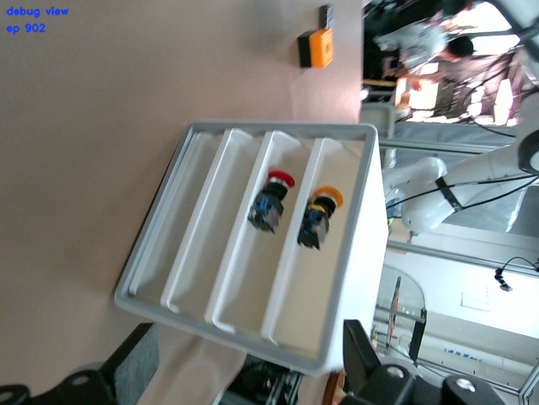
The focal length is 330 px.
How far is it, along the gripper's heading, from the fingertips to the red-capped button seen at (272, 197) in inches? The red-capped button seen at (272, 197): 10.3 in.
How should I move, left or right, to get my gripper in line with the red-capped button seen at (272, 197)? Should be right.
